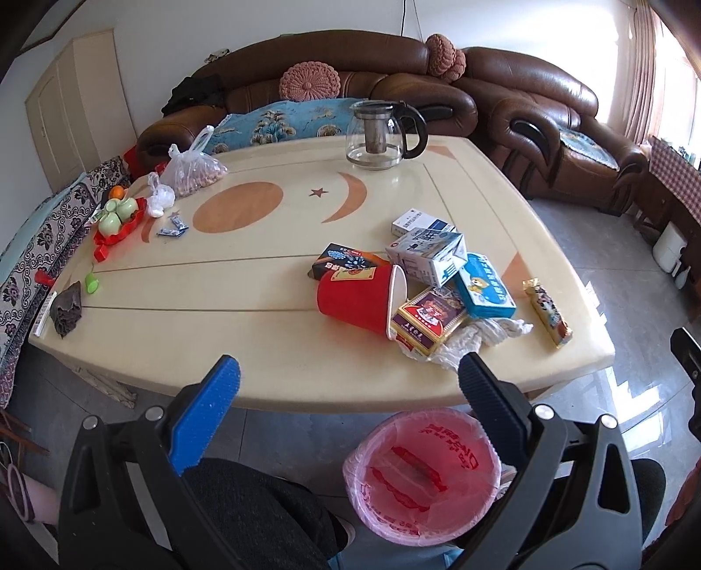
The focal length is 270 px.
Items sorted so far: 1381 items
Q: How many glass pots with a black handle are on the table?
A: Just one
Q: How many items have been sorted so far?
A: So far, 1381 items have been sorted.
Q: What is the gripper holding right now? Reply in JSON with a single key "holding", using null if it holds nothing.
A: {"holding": null}
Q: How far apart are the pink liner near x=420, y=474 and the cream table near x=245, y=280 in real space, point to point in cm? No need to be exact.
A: 59cm.
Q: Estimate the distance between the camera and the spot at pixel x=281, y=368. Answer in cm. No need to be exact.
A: 28cm.
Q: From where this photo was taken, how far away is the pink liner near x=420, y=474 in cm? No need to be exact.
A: 52cm.
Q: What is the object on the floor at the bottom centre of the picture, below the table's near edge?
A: It is a trash bin lined with a pink plastic bag.
